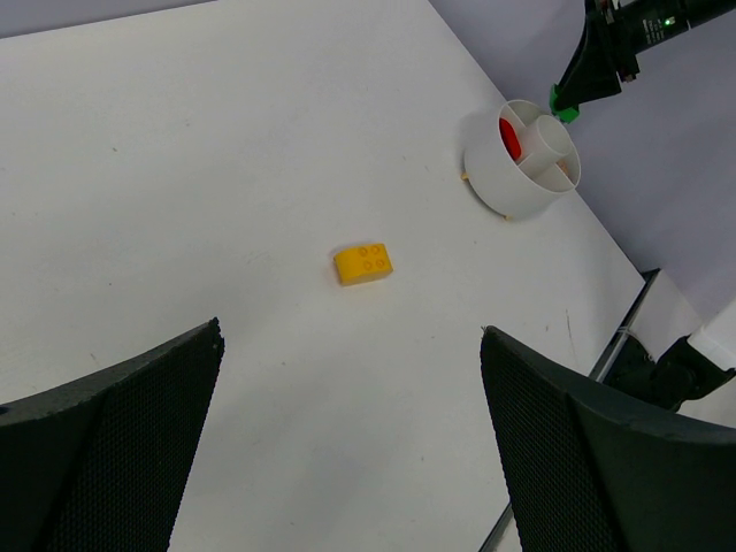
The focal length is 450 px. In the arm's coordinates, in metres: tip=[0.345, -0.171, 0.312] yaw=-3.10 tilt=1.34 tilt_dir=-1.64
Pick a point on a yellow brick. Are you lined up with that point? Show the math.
Yellow brick: at (363, 263)
Going straight down, the gripper lands at: (216, 427)
Offset right in the picture ≈ 0.121 m
Offset up in the picture ≈ 0.172 m
Picture right, in the arm's axes = (cos(yaw), sin(yaw)) = (cos(-3.10), sin(-3.10)) = (-0.999, -0.042)
Picture up, in the arm's axes = (-sin(yaw), cos(yaw)) = (0.042, -0.999)
Move = offset right * picture right + offset up * picture up = 0.121 * (-0.999, -0.042) + 0.172 * (0.042, -0.999) = (-0.114, -0.177) m
Target = tip + move = (0.345, -0.171) + (-0.114, -0.177) = (0.231, -0.348) m
Distance to move = sqrt((-0.114)^2 + (-0.177)^2) = 0.211 m
Lined up (within 0.02 m)? 0.211 >= 0.02, so no
